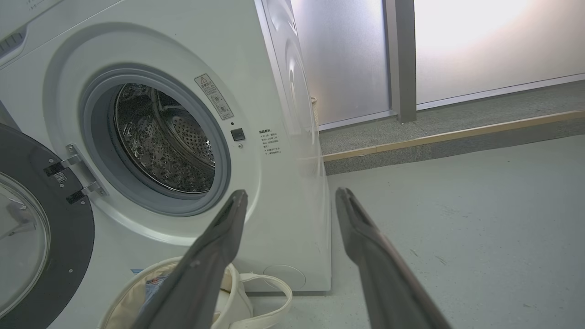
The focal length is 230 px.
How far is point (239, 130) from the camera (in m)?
0.407
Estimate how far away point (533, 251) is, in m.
0.543
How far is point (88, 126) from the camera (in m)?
0.451
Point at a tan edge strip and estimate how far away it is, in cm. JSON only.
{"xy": [423, 140], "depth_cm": 100.6}
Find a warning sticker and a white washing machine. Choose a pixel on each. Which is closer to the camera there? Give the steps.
Warning sticker: at (204, 81), depth ≈ 37.6 cm
White washing machine: at (155, 101), depth ≈ 75.8 cm
Compare the depths: 37.6 < 75.8
Closer: warning sticker
